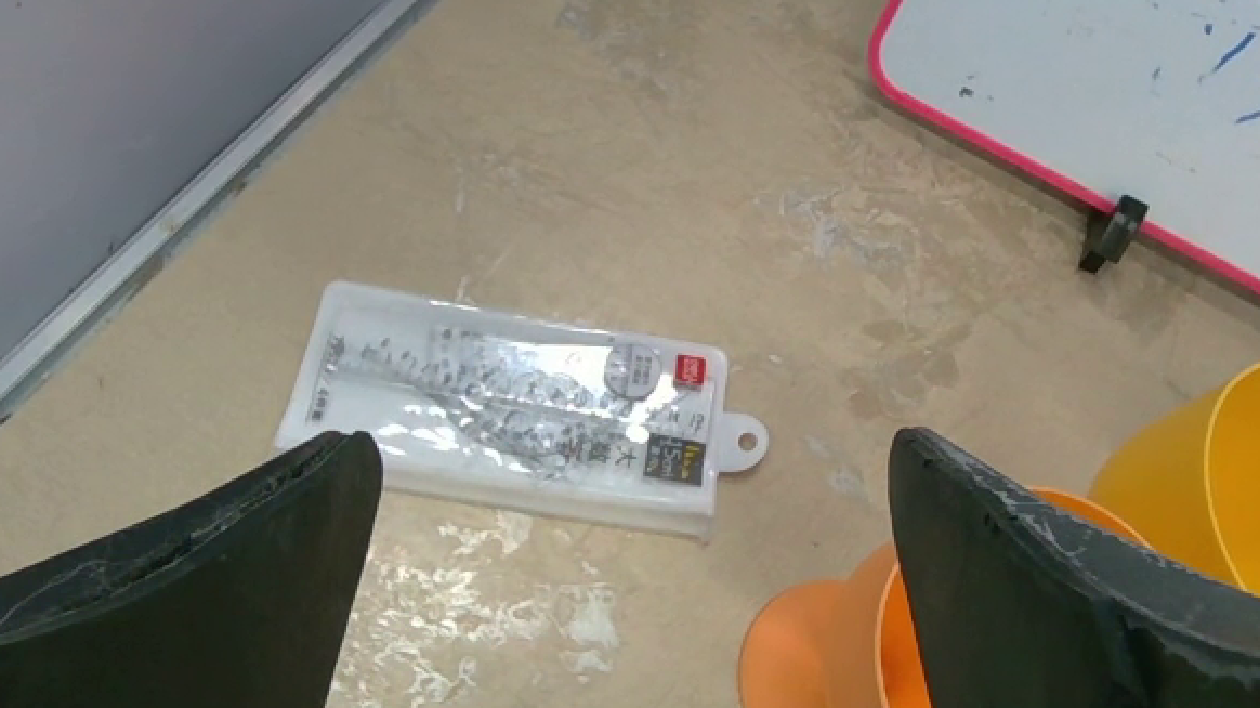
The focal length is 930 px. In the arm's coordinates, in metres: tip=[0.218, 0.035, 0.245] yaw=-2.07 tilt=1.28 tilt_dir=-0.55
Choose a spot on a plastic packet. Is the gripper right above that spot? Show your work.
Plastic packet: at (527, 414)
Where the gripper would land: (558, 618)
Error right in the image ≈ -0.017 m
Error up in the image ≈ 0.079 m
Image right, in the arm's axes = (cos(yaw), sin(yaw)) = (cos(-2.07), sin(-2.07)) = (-0.479, -0.878)
Image up, in the arm's axes = (-sin(yaw), cos(yaw)) = (0.878, -0.479)
Move = error right * image right + error up * image up = -0.017 * (-0.479, -0.878) + 0.079 * (0.878, -0.479) = (0.078, -0.023) m
New position = tip + move = (0.218, 0.035) + (0.078, -0.023) = (0.296, 0.012) m
Length of the move = sqrt(0.078^2 + (-0.023)^2) = 0.081 m
Lined up (within 0.02 m)? 0.081 >= 0.02, so no
